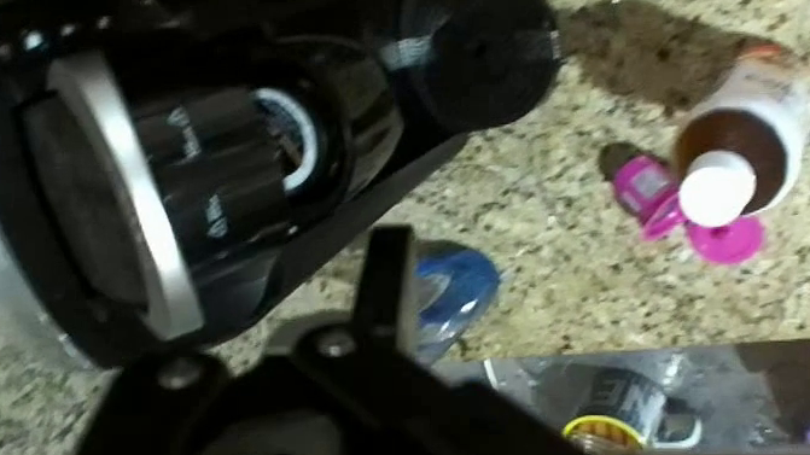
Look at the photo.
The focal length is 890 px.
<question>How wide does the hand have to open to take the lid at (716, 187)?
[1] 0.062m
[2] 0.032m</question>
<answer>[2]</answer>
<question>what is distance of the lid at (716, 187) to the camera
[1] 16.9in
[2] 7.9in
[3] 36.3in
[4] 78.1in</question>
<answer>[1]</answer>
